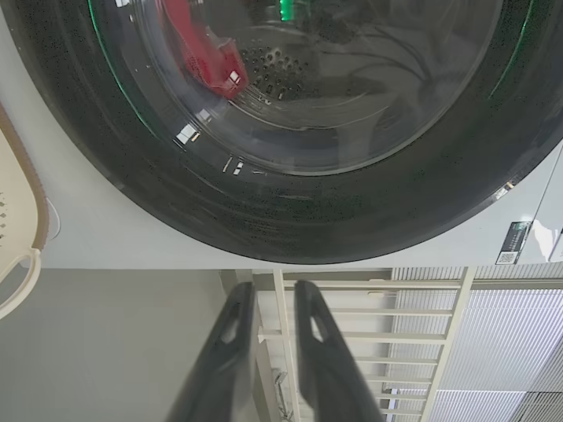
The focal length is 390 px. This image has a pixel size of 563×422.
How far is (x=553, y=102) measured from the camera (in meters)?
0.321

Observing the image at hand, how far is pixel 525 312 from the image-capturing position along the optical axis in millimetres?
1779

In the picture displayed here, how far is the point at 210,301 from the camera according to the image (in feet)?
4.960

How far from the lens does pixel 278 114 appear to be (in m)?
0.443

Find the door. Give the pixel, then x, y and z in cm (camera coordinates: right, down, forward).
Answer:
(149, 167), at (-13.3, -4.2, 39.0)

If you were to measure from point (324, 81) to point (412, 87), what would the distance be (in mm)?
93

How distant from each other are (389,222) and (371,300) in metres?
1.602

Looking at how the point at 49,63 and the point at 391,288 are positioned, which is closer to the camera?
the point at 49,63

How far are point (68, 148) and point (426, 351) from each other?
2058mm

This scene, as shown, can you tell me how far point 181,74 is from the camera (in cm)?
40.2

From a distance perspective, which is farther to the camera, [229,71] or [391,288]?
[391,288]

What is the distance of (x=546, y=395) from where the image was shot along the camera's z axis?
7.274 ft

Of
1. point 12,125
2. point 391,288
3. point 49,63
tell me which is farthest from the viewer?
point 391,288

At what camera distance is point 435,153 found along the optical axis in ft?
1.223

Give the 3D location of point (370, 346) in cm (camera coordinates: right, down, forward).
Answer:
(49.6, 75.3, 203.9)

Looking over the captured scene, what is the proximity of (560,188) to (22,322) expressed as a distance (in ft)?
2.488

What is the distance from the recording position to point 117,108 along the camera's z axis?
0.369 meters

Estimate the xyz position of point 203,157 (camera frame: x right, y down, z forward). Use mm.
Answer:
(-79, -53, 400)
